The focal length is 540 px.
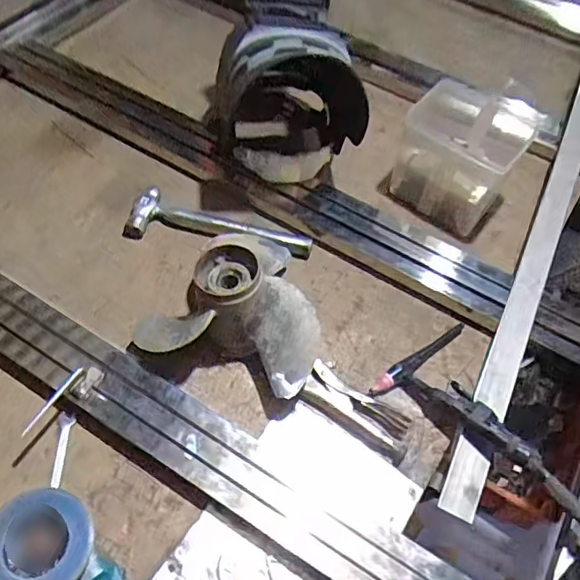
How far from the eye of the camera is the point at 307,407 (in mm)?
662

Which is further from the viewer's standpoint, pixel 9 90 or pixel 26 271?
pixel 9 90

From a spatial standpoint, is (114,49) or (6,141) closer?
(6,141)

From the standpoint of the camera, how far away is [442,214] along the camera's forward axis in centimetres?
80.2

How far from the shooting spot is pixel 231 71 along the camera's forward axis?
71.3 centimetres

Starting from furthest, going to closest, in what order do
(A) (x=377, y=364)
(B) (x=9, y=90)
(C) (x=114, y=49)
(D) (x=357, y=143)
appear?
1. (C) (x=114, y=49)
2. (B) (x=9, y=90)
3. (D) (x=357, y=143)
4. (A) (x=377, y=364)

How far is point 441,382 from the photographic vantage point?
703 millimetres

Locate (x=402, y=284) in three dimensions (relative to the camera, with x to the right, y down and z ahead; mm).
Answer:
(157, -8, 756)

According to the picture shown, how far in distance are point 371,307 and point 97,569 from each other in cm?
44.5

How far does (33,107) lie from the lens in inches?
33.38

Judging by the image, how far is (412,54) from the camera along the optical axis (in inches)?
38.99

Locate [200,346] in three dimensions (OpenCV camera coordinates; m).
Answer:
(-0.112, 0.071, 0.685)

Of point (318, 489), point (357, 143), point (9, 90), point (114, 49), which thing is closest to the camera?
point (318, 489)

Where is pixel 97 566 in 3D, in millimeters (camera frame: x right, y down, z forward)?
(-180, 259, 508)

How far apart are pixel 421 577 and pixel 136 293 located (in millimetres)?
482

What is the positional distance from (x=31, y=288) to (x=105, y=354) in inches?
6.36

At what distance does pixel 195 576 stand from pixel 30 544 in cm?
17.1

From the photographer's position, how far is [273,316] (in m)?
0.633

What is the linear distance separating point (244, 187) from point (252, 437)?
1.197ft

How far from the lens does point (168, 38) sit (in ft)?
3.115

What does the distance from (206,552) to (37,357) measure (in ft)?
0.968

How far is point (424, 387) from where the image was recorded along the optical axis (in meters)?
0.665

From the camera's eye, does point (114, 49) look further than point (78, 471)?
Yes
